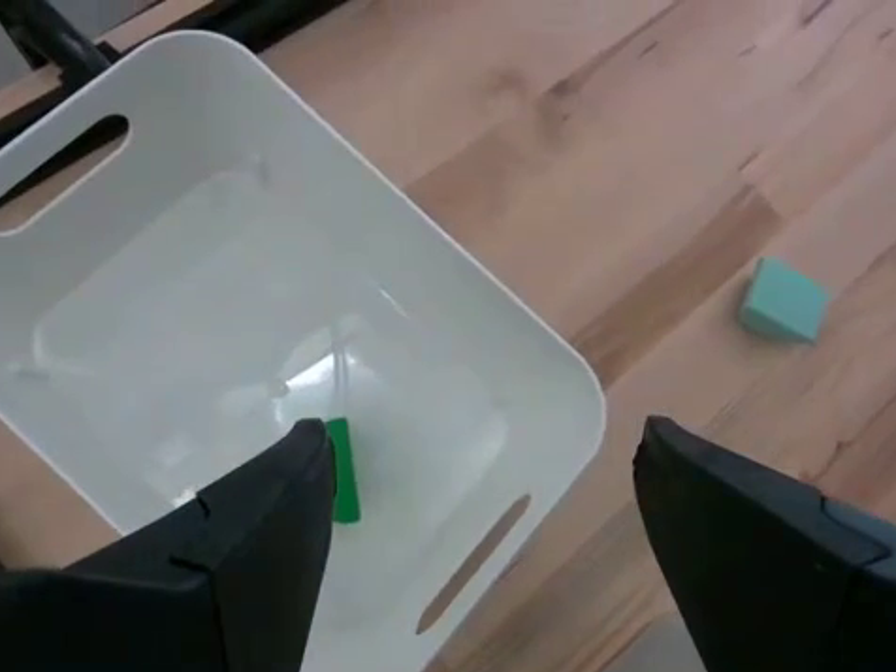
sideways move to the teal block at (x=784, y=309) (cm):
right 15.8
Image up/down needed from the gripper axis for the green block at (x=349, y=511):
down
the green block at (x=349, y=511) horizontal side vs hand:
left
